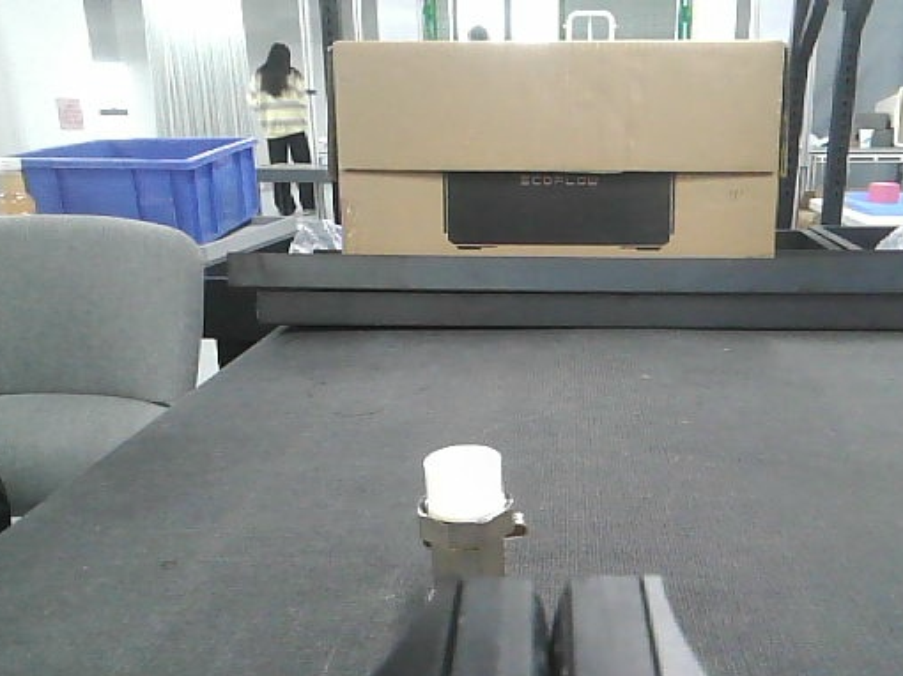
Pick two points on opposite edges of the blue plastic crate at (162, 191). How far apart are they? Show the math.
Real size ≈ 37.7 cm
Edge pixels: (29, 191), (257, 191)
Size in the image = 257 - 29 = 228 px
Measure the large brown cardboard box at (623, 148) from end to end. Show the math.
Real size ≈ 43.9 cm
Edge pixels: (339, 148), (778, 148)
Size in the image = 778 - 339 = 439 px
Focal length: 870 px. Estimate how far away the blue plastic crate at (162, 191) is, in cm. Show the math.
Depth = focal length * real size / size in the image = 870 * 37.7 / 228 = 143.9 cm
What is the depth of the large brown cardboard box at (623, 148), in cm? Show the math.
Depth = focal length * real size / size in the image = 870 * 43.9 / 439 = 87.0 cm
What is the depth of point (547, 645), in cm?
9.2
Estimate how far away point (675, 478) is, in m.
0.556
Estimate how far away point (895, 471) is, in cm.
56.0
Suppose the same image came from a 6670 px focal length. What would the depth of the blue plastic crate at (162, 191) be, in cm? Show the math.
Depth = focal length * real size / size in the image = 6670 * 37.7 / 228 = 1102.9 cm
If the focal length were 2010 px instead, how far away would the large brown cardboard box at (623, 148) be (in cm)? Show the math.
Depth = focal length * real size / size in the image = 2010 * 43.9 / 439 = 201.0 cm
